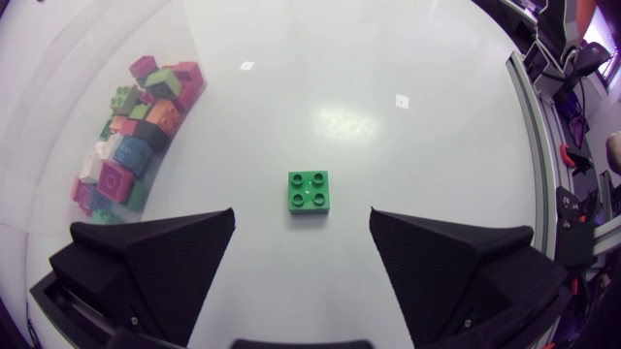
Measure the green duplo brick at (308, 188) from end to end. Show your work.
Physical size ≈ 3.4 cm
Endpoints: (308, 171), (308, 213)
Apparent size = 213 - 171 = 42 px
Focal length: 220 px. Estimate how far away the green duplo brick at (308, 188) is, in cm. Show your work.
Depth = focal length × physical size / apparent size = 220 × 3.4 / 42 = 17.8 cm
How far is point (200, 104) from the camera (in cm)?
24.0
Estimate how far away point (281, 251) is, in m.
0.168
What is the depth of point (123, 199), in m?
0.155
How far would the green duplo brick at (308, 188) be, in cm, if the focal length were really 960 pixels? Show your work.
Depth = focal length × physical size / apparent size = 960 × 3.4 / 42 = 77.7 cm
